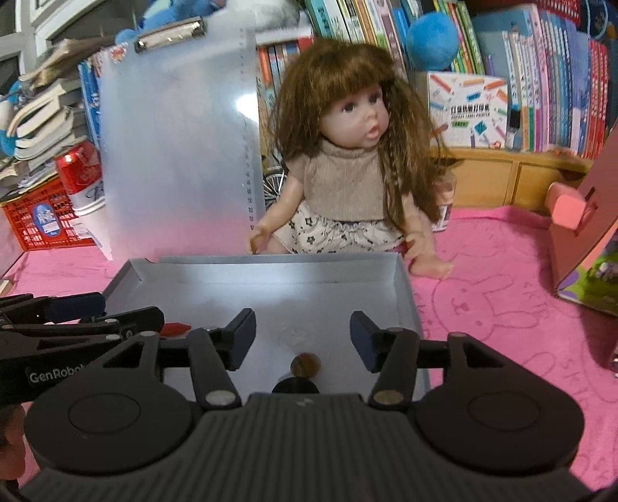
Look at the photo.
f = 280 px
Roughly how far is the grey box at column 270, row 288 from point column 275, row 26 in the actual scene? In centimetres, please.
31.2cm.
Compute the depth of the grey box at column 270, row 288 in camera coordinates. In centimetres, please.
27.5cm.
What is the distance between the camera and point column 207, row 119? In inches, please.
11.8in.
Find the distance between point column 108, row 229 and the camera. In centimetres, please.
33.1cm.
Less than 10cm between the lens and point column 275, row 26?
No.
